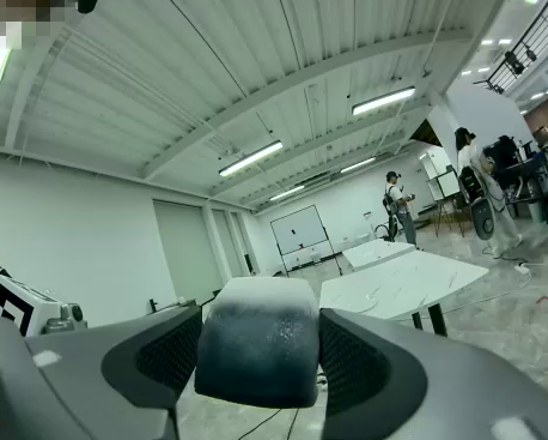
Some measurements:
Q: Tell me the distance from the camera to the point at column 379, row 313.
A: Estimated at 0.57 m.
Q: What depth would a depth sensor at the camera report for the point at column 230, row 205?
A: It's about 5.04 m away.
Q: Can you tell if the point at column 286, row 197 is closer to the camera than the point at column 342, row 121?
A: no
